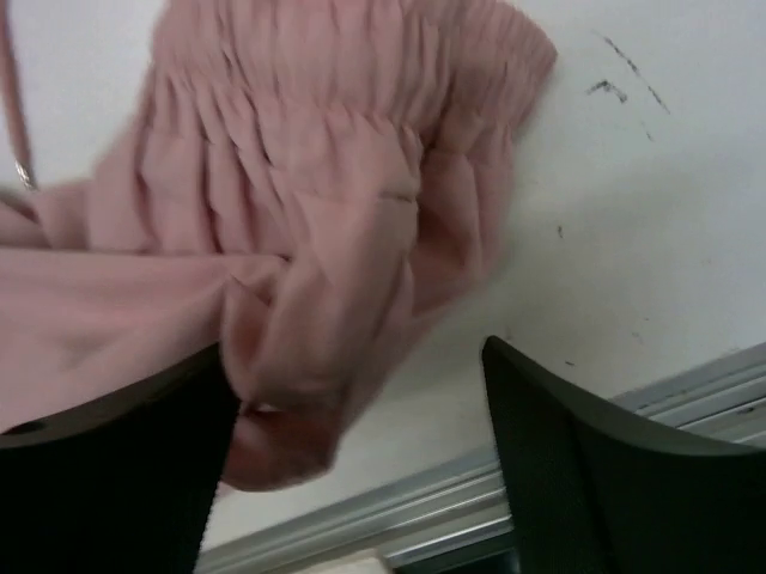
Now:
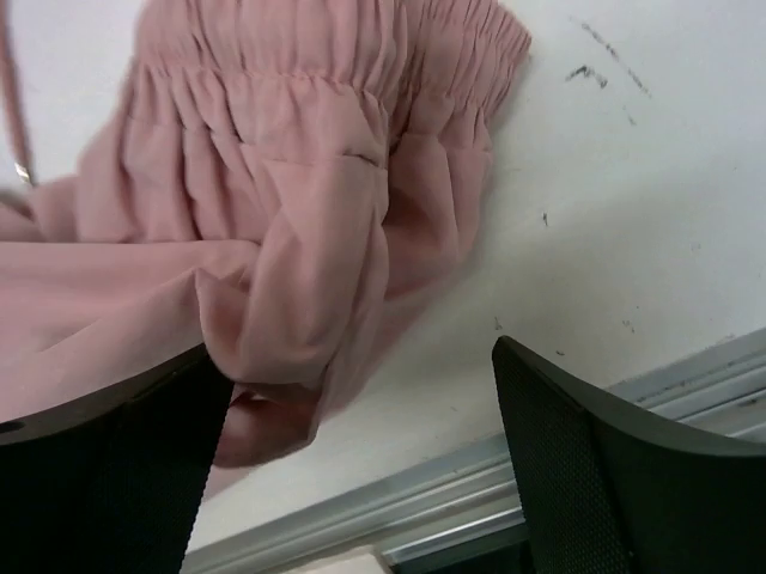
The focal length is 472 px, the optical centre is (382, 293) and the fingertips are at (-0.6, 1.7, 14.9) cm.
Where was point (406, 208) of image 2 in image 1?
[431, 222]
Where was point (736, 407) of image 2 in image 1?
[735, 414]
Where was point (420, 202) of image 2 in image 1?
[446, 220]
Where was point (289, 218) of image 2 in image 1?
[318, 253]
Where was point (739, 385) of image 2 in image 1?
[738, 394]
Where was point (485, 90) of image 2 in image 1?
[513, 108]
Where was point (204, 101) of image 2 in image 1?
[232, 119]
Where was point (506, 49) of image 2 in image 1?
[534, 67]
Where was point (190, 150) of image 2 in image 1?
[215, 164]
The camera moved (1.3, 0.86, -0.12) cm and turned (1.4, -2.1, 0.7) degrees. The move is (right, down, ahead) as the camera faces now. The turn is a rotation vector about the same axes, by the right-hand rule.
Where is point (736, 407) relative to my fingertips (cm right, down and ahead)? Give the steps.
Same point in image 1: (735, 414)
Lens distortion: small
With the camera's turn undone = (735, 414) rotated by (-1.4, 2.1, -0.7) degrees = (767, 425)
Parallax in x = 767 - 736 = 31 px
Pixels from centre = 767 - 382 = 385 px
Depth = (focal length * move right - pixels from centre * move ahead) / parallax = (472 * 1.3 - 385 * (-0.12)) / 31 = (613.6 - (-46.2)) / 31 = 659.8 / 31 = 21.3 cm
Right of the camera ≈ 16.3 cm
Down from the camera ≈ 5.2 cm
From the fingertips = (right, down, depth) - fingertips = (16.3, 5.2, 21.3) - (-0.6, 1.7, 14.9) = (16.9, 3.5, 6.4) cm
Between the fingers? no
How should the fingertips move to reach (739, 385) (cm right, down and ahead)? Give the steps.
Same point in image 1: (738, 394)
Lens distortion: small
With the camera's turn undone = (738, 394) rotated by (-1.4, 2.1, -0.7) degrees = (769, 405)
Parallax in x = 769 - 739 = 30 px
Pixels from centre = 769 - 382 = 387 px
Depth = (focal length * move right - pixels from centre * move ahead) / parallax = (472 * 1.3 - 387 * (-0.12)) / 30 = (613.6 - (-46.44)) / 30 = 660.04 / 30 = 22.0 cm
Right of the camera ≈ 17.0 cm
Down from the camera ≈ 4.4 cm
From the fingertips = (right, down, depth) - fingertips = (17.0, 4.4, 22.0) - (-0.6, 1.7, 14.9) = (17.6, 2.7, 7.1) cm
Between the fingers? no
